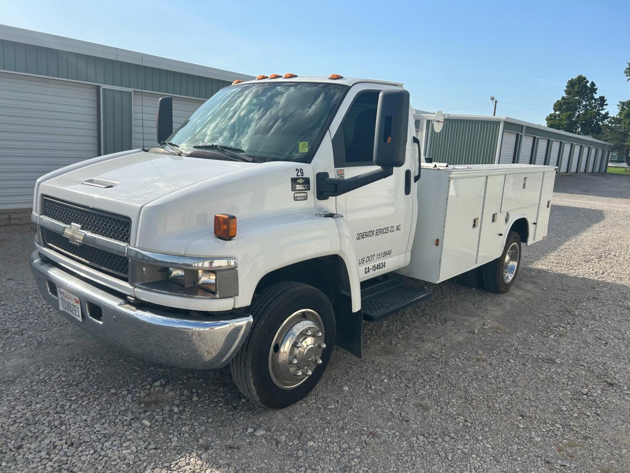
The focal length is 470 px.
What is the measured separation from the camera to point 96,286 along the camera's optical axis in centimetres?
316

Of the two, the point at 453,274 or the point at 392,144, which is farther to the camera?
the point at 453,274

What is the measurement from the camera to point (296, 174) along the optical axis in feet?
10.9

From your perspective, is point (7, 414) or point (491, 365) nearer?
point (7, 414)

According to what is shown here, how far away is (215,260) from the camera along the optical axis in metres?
2.70

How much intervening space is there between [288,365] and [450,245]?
232 cm

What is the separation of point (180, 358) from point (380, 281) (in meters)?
2.30

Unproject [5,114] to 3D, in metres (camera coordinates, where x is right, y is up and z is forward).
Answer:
(-6.03, 2.36, 9.20)

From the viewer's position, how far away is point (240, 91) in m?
4.33

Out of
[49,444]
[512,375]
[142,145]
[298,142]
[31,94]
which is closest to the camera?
[49,444]

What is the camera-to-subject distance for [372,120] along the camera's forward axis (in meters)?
3.99

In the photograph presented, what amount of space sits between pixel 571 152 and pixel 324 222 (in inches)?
1658

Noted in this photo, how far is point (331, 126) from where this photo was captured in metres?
3.62

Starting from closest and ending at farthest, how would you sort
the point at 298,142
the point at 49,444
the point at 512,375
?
the point at 49,444 < the point at 298,142 < the point at 512,375

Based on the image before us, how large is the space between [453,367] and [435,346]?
0.42 meters

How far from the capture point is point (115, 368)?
3846 millimetres

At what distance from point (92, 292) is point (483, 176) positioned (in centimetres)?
404

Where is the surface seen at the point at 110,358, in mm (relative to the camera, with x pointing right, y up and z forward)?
(-1726, -1027, 4004)

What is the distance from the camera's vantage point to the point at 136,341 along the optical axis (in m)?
2.86

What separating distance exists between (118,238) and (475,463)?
2647 mm

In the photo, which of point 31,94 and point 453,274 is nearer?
point 453,274

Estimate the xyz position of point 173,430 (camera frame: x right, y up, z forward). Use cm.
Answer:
(-93, -128, 312)

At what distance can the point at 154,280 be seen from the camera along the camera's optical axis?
2.85 m
